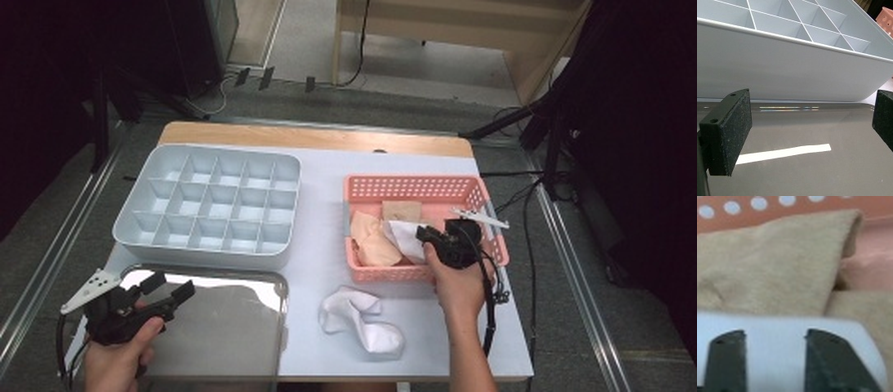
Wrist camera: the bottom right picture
Ranking pixel (809, 387) and pixel (703, 305) by distance from the camera, which comes out farther? -> pixel (703, 305)
I'd like to know the distance between pixel (856, 383) and pixel (724, 308). A rough figure will do. Write numbers in words. -> ninety-two millimetres
From the camera, how far is pixel (767, 305)? A rough figure will do. Write numbers in words. -> one hundred forty-nine millimetres
Looking at this photo, what's the depth of pixel (890, 251)? A rough figure will do. Write numbers in words. -> two hundred ten millimetres
is pixel (856, 383) closer than 200 millimetres to the camera -> yes
Please report the distance between the lens and pixel (793, 299). A rough figure will do. Write numbers in words. -> one hundred fifty-one millimetres
Compute the depth of pixel (724, 308) in camera coordinates. A rough figure will do. Write numbers in words. -> one hundred sixty-one millimetres
How far are pixel (703, 305) and pixel (890, 251) from each other? A rough figure will do. Write numbers in words. -> ninety-seven millimetres
